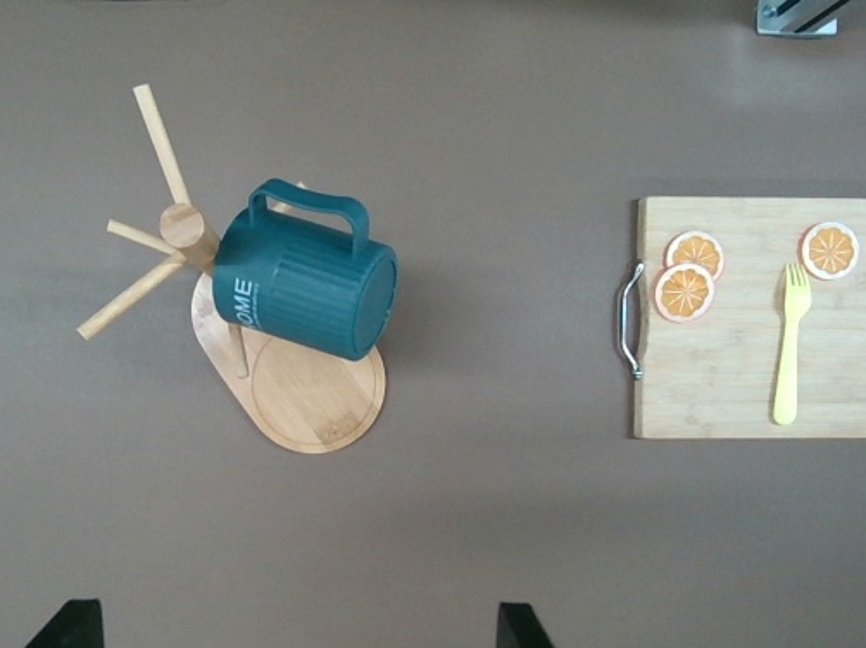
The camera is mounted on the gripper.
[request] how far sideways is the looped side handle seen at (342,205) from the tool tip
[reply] right: 0.010m
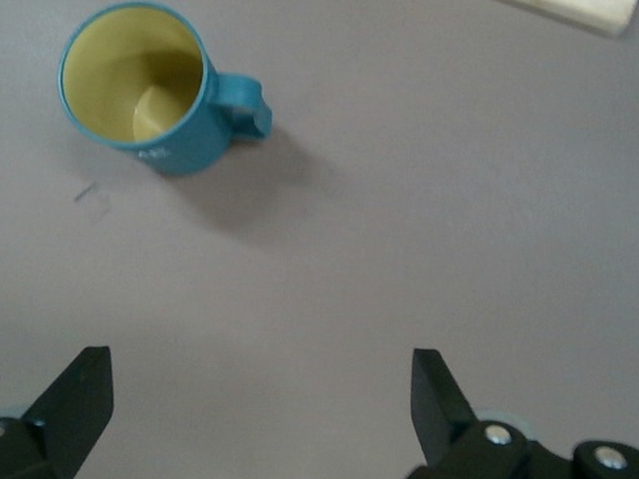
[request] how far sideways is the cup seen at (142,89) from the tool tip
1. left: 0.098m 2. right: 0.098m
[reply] 1
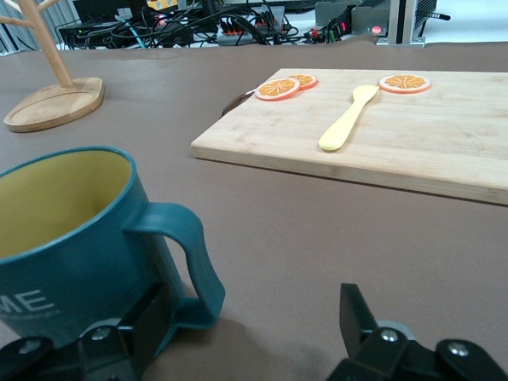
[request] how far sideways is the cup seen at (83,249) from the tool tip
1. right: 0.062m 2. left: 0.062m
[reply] 2
